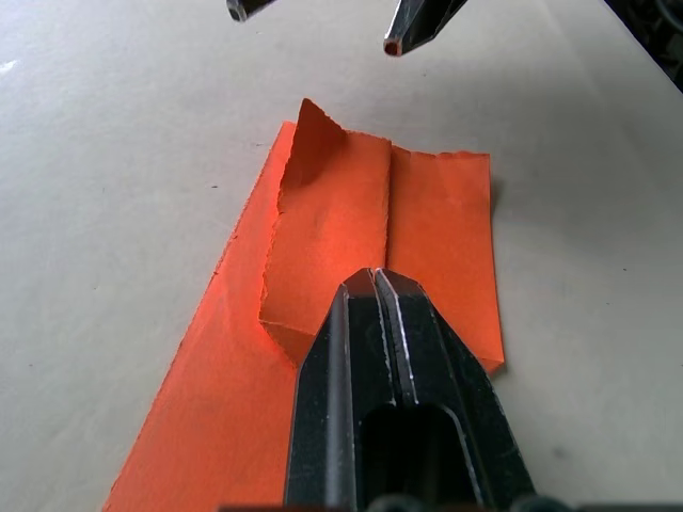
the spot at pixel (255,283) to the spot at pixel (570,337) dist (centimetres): 8.1
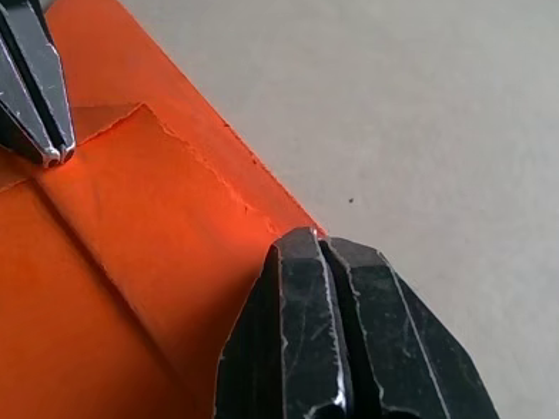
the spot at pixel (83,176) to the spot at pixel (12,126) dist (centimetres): 1.7
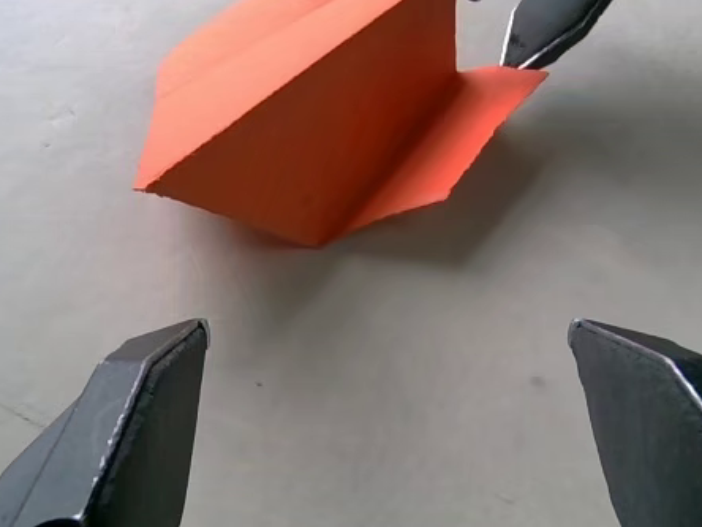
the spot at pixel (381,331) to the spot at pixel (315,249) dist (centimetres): 3.1
